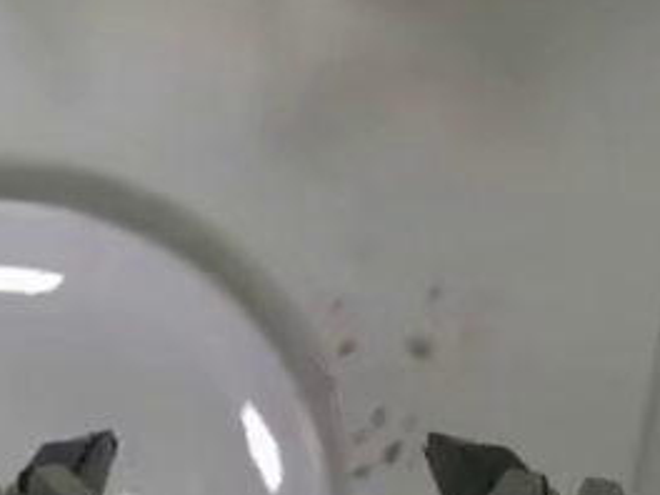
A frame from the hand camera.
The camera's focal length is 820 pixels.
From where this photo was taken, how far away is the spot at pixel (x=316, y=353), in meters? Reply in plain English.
The depth is 0.42m.
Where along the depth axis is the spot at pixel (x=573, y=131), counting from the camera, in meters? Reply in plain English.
Approximately 0.49m.
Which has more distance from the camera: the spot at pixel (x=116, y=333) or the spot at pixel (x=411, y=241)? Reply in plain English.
The spot at pixel (x=411, y=241).
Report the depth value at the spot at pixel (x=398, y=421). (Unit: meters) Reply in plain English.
It's about 0.44m away.
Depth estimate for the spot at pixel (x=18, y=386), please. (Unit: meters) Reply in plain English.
Around 0.36m.
